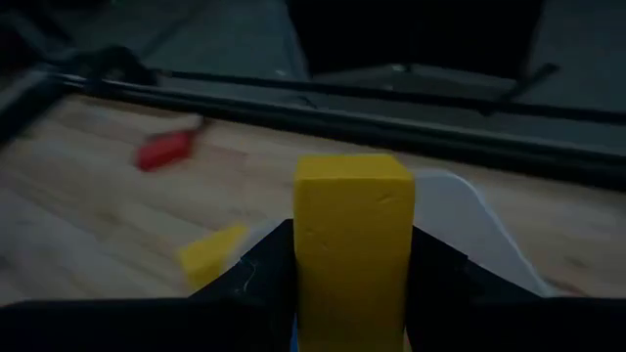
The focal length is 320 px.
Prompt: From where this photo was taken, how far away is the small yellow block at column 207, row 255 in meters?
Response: Approx. 0.255 m.

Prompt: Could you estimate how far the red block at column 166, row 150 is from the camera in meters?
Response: Approx. 0.359 m.

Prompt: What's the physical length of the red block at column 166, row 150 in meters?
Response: Approx. 0.067 m.

